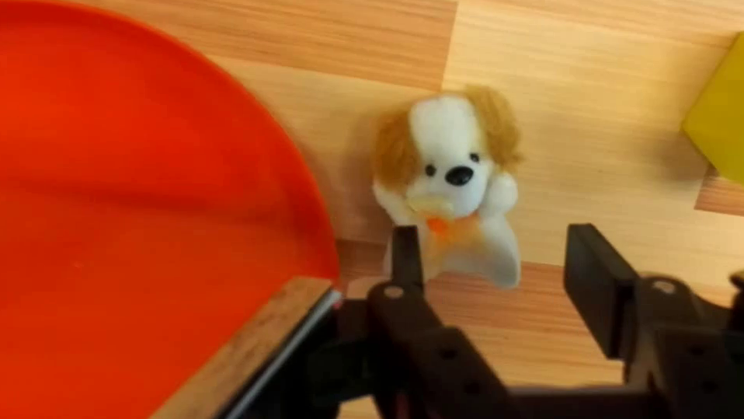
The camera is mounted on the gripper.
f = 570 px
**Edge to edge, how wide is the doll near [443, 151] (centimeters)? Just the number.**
5.0

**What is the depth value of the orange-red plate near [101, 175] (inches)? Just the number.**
7.8

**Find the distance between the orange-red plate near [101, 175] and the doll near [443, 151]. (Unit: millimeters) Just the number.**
119

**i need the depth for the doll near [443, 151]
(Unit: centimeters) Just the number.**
18.5

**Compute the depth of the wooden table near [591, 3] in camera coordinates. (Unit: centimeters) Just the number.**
19.9

